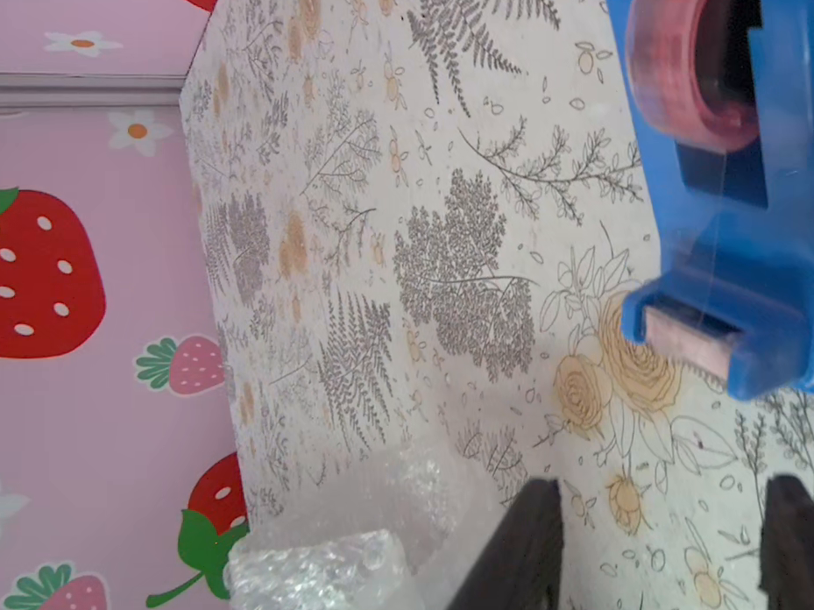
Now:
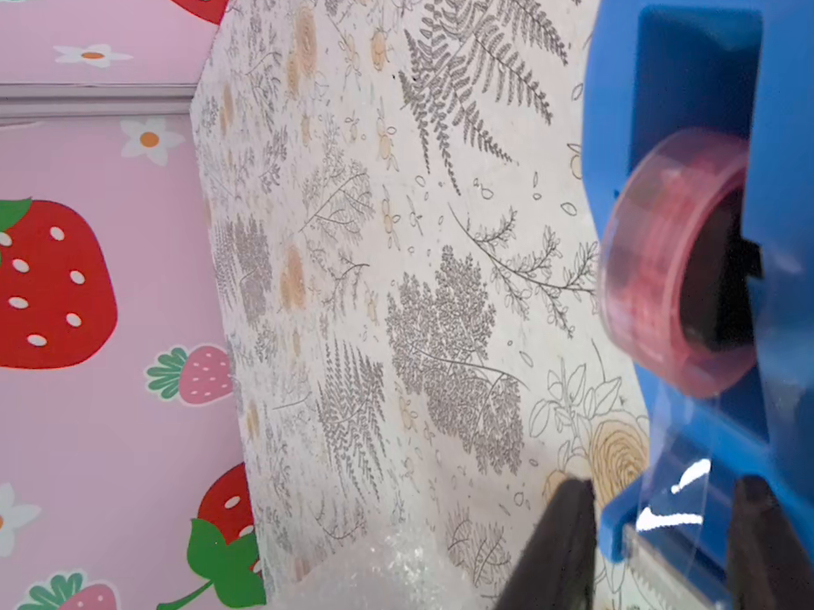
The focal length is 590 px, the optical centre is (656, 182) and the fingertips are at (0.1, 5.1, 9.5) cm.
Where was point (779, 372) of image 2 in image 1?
[777, 120]
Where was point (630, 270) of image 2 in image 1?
[650, 48]
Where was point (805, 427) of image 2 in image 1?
[802, 163]
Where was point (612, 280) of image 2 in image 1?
[635, 63]
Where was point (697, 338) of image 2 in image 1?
[707, 97]
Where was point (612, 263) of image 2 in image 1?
[633, 50]
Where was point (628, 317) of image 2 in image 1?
[650, 88]
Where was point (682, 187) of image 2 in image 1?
out of view
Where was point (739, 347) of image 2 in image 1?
[742, 105]
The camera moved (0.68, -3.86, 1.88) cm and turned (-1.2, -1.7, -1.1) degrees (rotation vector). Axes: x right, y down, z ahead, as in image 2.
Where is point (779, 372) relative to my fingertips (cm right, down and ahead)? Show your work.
Same point in image 1: (777, 120)
Lens distortion: small
Corrected for the turn = (777, 120) rotated by (1.2, 1.7, 1.1) degrees = (797, 110)
Shift in y = 110 - 372 = -262 px
Pixels from centre = 110 - 182 = -72 px
Depth = (focal length * move down - pixels from centre * move ahead) / shift = (590 * (-3.86) - (-72) * 1.88) / (-262) = (-2277.4 - (-135.36)) / (-262) = -2142.04 / (-262) = 8.2 cm
Right of the camera = (x - centre x) * depth / focal length = (779 - 656) * 8.2 / 590 = 1.7 cm
Down from the camera = (y - centre y) * depth / focal length = (372 - 182) * 8.2 / 590 = 2.6 cm
Offset = (right, down, depth) - fingertips = (1.7, 2.6, 8.2) - (0.1, 5.1, 9.5) = (1.6, -2.5, -1.3) cm
Would closing now pinch that exact spot? no
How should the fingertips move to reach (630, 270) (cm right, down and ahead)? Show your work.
Same point in image 1: (650, 48)
Lens distortion: small
Corrected for the turn = (650, 48) rotated by (1.2, 1.7, 1.1) degrees = (670, 35)
Shift in y = 35 - 270 = -235 px
Pixels from centre = 35 - 182 = -147 px
Depth = (focal length * move down - pixels from centre * move ahead) / shift = (590 * (-3.86) - (-147) * 1.88) / (-235) = (-2277.4 - (-276.36)) / (-235) = -2001.04 / (-235) = 8.5 cm
Right of the camera = (x - centre x) * depth / focal length = (630 - 656) * 8.5 / 590 = -0.4 cm
Down from the camera = (y - centre y) * depth / focal length = (270 - 182) * 8.5 / 590 = 1.3 cm
Offset = (right, down, depth) - fingertips = (-0.4, 1.3, 8.5) - (0.1, 5.1, 9.5) = (-0.5, -3.8, -1.0) cm
Would closing now pinch that exact spot? no
